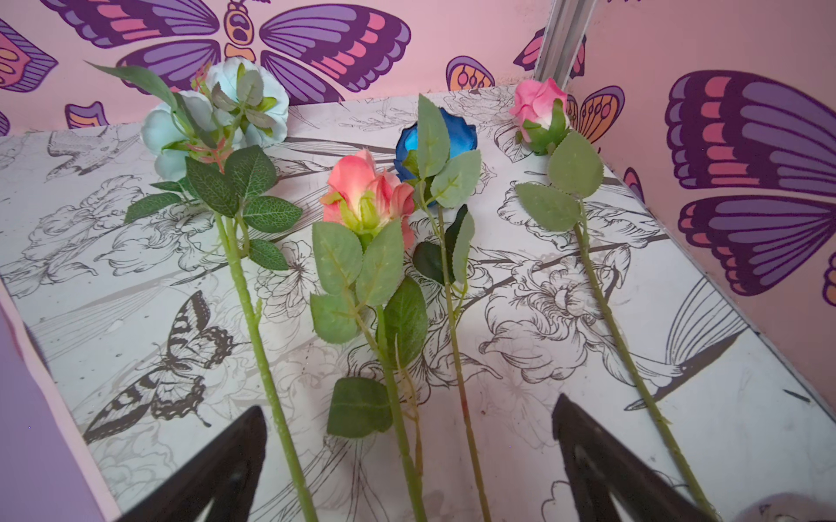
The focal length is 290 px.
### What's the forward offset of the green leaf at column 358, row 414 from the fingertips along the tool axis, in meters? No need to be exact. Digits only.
0.04

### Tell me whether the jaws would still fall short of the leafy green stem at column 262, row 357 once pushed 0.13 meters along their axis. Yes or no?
no

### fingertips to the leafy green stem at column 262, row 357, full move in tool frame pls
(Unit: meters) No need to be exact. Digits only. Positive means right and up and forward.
(-0.08, -0.03, 0.06)

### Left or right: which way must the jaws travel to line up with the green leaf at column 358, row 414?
left

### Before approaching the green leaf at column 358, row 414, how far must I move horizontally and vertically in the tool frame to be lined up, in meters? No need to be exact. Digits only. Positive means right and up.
(-0.02, -0.05)

